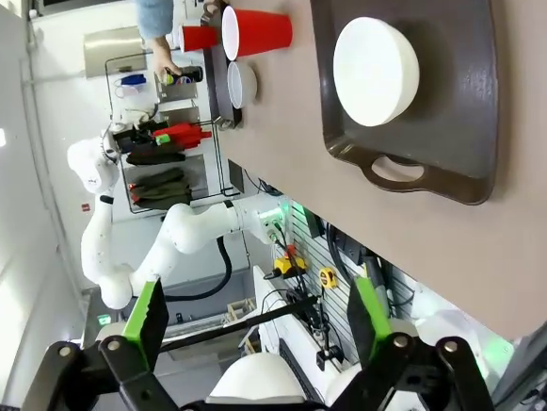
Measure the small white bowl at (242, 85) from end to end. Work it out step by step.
Real size ~ 10.1 cm
Opposite edges: (241, 63), (241, 106)
Apparent size = 106 - 63 = 43 px
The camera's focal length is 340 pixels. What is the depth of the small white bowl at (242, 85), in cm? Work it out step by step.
Depth = focal length * real size / apparent size = 340 * 10.1 / 43 = 79.9 cm
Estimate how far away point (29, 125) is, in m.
3.289
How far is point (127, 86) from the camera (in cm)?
381.0
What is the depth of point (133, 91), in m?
3.857
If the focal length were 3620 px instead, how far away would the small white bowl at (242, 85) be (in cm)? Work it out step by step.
Depth = focal length * real size / apparent size = 3620 * 10.1 / 43 = 850.3 cm
